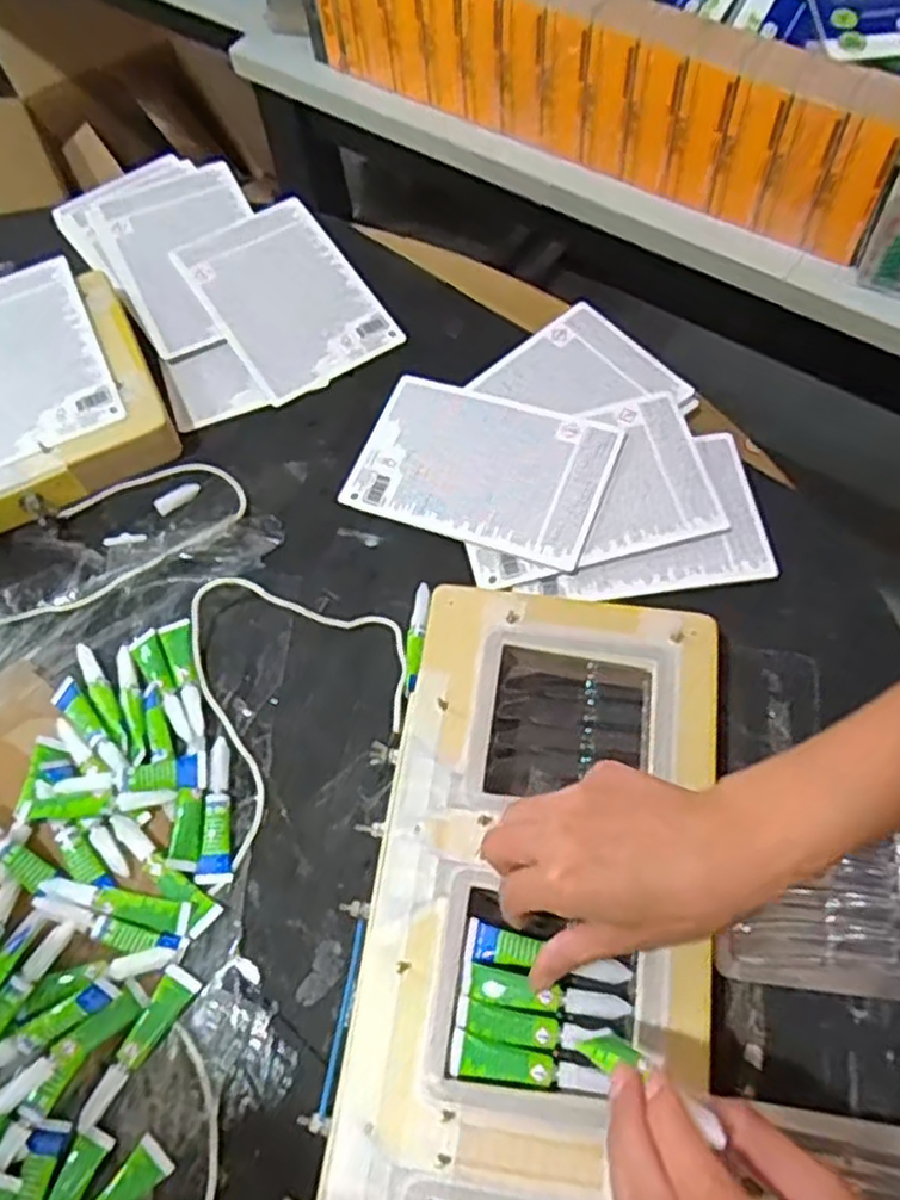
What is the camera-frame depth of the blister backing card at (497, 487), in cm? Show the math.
Edge pixels: (369, 435), (598, 509)
True size parallel to the image plane ~ 16.5 cm
Apparent size = sqrt((598 - 369)**2 + (509 - 435)**2) = 241 px
Focal length ~ 850 px
Distance = focal length * true size / apparent size = 850 * 16.5 / 241 = 58.2 cm
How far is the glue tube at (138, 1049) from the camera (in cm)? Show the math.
Edge pixels: (184, 970), (85, 1132)
True size parallel to the image plane ~ 9.8 cm
Apparent size = sqrt((184 - 85)**2 + (1132 - 970)**2) = 190 px
Distance = focal length * true size / apparent size = 850 * 9.8 / 190 = 43.8 cm
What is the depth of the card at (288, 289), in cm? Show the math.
Edge pixels: (237, 224), (343, 375)
True size parallel to the image plane ~ 14.4 cm
Apparent size = sqrt((343 - 237)**2 + (375 - 224)**2) = 184 px
Distance = focal length * true size / apparent size = 850 * 14.4 / 184 = 66.5 cm
